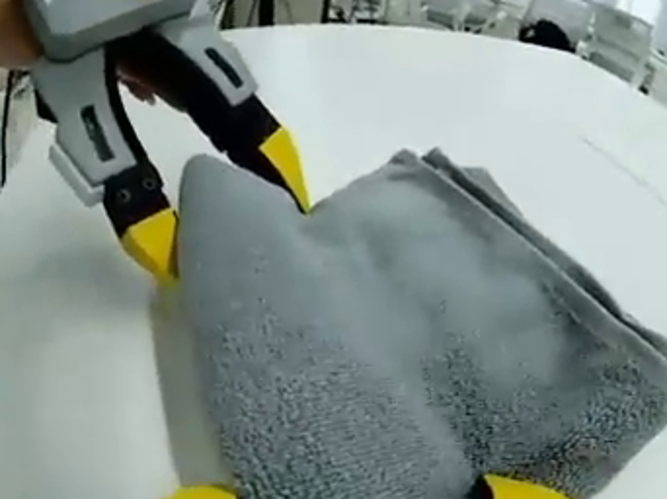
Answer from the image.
farther from camera: the towel at [412, 332] than the spot at pixel [223, 420]? Return a boolean.
True

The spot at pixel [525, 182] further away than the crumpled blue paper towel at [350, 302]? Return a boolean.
Not in the image.

